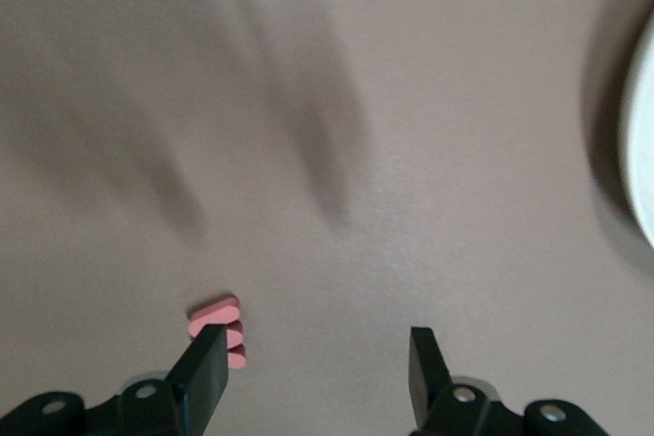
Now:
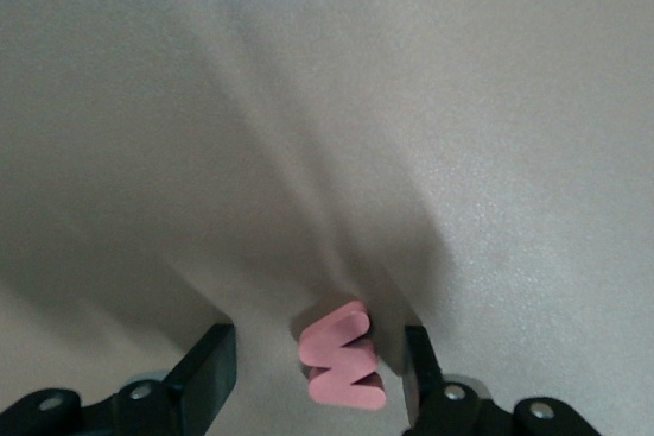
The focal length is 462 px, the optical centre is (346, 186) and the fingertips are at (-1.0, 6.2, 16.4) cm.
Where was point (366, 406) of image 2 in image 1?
[233, 367]
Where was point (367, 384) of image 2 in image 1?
[234, 351]
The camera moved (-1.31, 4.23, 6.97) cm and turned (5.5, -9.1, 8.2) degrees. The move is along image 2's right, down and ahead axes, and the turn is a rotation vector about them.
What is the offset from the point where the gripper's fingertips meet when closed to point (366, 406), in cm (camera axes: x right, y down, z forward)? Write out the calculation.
Match in image 1: (233, 367)
Lens distortion: small, but the shift is too small to rely on once the turn is undone
Depth ≈ 14.8 cm
Right of the camera = (x - centre x) × depth / focal length = (366 - 346) × 14.8 / 462 = 0.6 cm
Down from the camera = (y - centre y) × depth / focal length = (406 - 186) × 14.8 / 462 = 7.0 cm
Offset = (right, down, depth) - fingertips = (0.6, 7.0, 14.8) - (-1.0, 6.2, 16.4) = (1.6, 0.8, -1.6) cm
Between the fingers? yes
